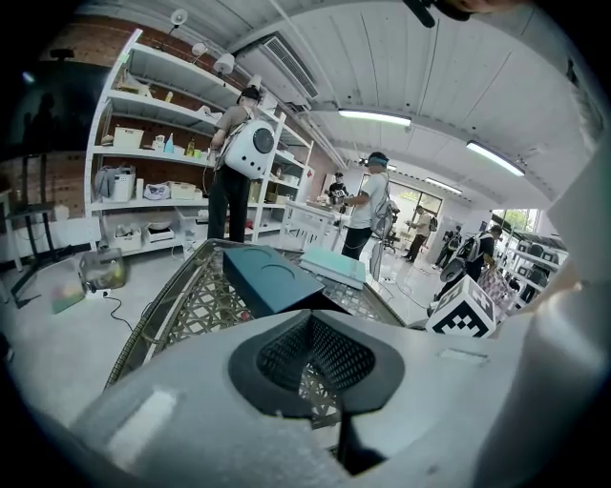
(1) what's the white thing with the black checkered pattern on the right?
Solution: It's a white cube-like object with a black-and-white fiducial-style marker on it.
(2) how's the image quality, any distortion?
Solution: There's strong fisheye distortion with dark corners, and the picture is a bit soft.
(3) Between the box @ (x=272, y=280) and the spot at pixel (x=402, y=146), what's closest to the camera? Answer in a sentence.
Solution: Of the box @ (x=272, y=280) and the spot at pixel (x=402, y=146), the lower depth value goes to the box @ (x=272, y=280).
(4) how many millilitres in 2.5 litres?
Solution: 2.5 litres is 2500 millilitres.
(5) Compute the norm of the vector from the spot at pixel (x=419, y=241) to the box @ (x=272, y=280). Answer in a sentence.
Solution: The vector from the spot at pixel (x=419, y=241) to the box @ (x=272, y=280) has a length of 4.53 m.
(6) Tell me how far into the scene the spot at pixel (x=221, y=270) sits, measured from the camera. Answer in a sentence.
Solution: The camera is separated from the spot at pixel (x=221, y=270) by 0.38 m.
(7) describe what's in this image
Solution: A fisheye view from a gripper over a mesh basket holding a dark teal box and a lighter one, in a bright room with white shelves and several people, some wearing backpacks.
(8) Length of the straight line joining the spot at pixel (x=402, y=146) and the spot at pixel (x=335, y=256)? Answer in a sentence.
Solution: The 3D distance between the spot at pixel (x=402, y=146) and the spot at pixel (x=335, y=256) comes to 3.99 m.
